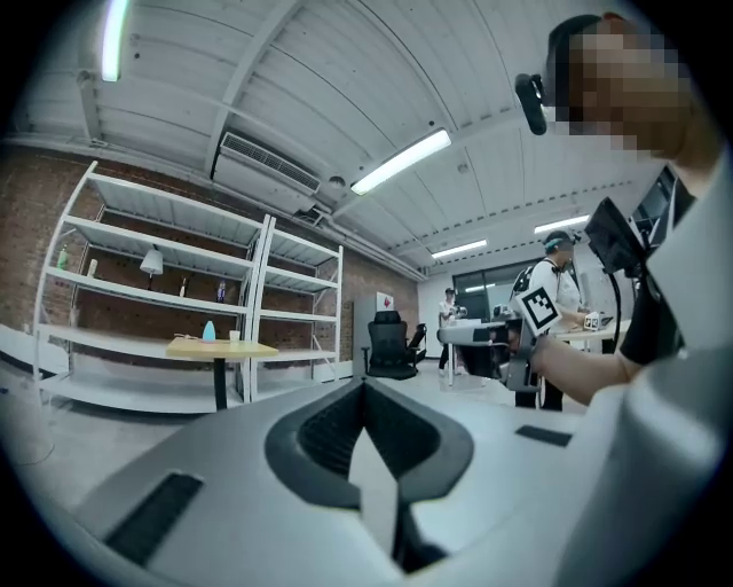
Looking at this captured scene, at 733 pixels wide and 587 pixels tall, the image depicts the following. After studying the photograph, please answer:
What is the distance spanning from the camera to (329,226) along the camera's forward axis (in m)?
2.699

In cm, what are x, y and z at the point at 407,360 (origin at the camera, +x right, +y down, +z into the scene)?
(51.9, 84.0, 205.9)

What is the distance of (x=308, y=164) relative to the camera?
184.5 centimetres

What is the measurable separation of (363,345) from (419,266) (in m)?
3.481

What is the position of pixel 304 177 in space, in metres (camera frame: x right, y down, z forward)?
(-0.757, -1.436, 1.817)

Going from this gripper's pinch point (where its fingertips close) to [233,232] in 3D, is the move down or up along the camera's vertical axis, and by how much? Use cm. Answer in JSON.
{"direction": "up", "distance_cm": 72.8}

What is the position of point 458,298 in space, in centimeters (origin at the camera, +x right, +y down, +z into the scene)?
(279.6, 14.2, 483.3)

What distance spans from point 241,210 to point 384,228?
100.11 inches

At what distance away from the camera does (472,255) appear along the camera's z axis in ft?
14.190

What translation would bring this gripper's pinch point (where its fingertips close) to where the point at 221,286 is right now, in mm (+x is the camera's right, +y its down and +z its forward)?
(-1285, -124, 1159)

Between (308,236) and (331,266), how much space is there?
0.650 meters

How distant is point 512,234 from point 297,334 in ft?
15.854

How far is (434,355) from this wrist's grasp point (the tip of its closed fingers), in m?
5.362

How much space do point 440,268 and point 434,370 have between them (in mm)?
3169

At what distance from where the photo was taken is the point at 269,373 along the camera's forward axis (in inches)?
74.69

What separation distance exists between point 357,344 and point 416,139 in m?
3.053

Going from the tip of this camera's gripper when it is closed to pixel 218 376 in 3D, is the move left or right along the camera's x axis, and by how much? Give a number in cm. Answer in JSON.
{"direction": "left", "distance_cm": 94.5}

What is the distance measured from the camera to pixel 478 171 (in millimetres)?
1833

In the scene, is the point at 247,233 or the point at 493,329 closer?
the point at 493,329

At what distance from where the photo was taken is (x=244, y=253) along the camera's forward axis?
6.160 feet

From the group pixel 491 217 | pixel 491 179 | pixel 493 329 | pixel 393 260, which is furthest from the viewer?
pixel 393 260

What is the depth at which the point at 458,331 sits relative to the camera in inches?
9.14

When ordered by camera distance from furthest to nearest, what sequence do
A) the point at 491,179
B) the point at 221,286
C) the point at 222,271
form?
1. the point at 491,179
2. the point at 222,271
3. the point at 221,286

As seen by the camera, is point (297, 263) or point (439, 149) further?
point (297, 263)

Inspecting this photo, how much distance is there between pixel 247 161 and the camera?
143.1 centimetres

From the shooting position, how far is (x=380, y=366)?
2058 millimetres

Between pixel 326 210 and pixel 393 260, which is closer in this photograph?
pixel 326 210
